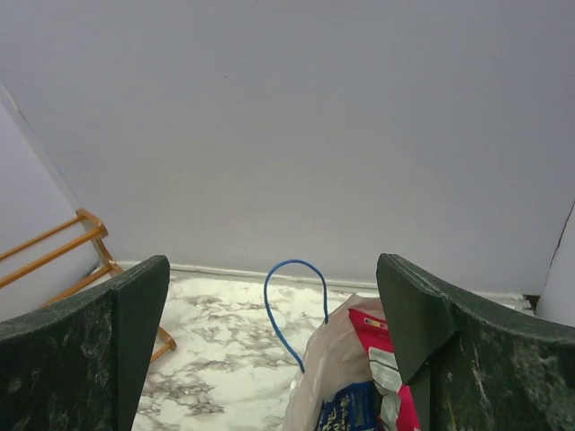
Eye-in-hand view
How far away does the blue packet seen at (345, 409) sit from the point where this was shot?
19 inches

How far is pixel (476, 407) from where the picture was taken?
3 inches

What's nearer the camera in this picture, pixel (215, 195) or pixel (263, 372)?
pixel (263, 372)

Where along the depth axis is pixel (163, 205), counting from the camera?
35 inches

